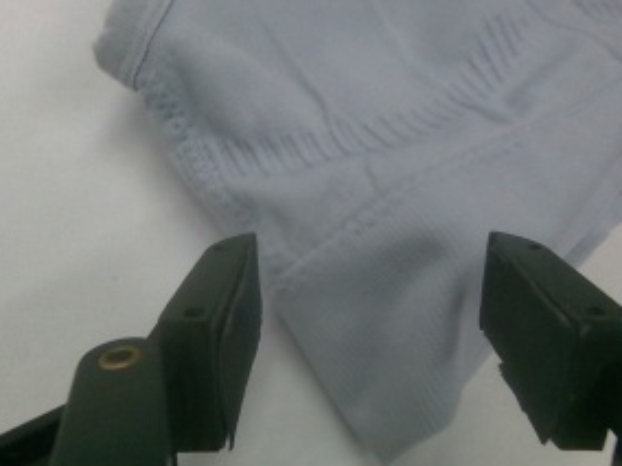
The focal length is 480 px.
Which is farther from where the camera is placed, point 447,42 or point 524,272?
point 447,42

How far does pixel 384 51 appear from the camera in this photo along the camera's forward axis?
6.69 inches

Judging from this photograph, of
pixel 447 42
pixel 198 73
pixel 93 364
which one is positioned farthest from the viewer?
pixel 447 42

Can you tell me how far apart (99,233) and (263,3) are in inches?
3.43

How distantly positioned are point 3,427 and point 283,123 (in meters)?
0.102

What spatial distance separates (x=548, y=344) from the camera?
0.073 meters

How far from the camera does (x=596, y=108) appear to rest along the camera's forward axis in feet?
0.592

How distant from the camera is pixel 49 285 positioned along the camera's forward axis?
12.9 cm

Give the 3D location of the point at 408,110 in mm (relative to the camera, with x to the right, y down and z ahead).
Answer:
(33, -42, 162)

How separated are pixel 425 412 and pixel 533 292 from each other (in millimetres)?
39

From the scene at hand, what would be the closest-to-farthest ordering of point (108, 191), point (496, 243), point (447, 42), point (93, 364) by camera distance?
1. point (93, 364)
2. point (496, 243)
3. point (108, 191)
4. point (447, 42)

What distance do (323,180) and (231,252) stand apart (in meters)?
0.042

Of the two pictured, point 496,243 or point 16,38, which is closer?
point 496,243

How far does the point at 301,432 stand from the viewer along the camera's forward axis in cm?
12.6

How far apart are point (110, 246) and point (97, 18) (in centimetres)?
9.2

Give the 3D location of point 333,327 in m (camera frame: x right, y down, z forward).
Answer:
(0.005, 0.022, 0.110)

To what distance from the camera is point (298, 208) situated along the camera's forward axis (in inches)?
4.68

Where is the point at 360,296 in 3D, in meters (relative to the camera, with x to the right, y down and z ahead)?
(0.012, 0.015, 0.111)

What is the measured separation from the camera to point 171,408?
0.233ft

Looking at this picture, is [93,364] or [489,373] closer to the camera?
[93,364]

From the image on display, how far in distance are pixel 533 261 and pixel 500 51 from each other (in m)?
0.131

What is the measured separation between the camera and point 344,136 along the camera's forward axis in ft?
0.464

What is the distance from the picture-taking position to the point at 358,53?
0.166 meters
